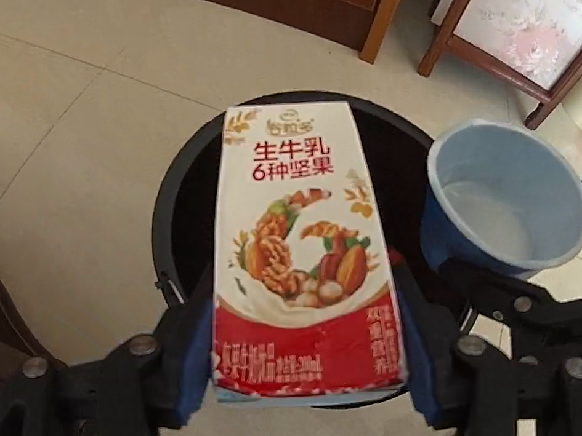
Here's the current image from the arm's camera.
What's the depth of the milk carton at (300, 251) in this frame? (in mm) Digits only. 105
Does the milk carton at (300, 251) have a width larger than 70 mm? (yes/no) No
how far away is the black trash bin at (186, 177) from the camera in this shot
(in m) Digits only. 0.255
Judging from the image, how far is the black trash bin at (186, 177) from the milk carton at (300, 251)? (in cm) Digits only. 17.2
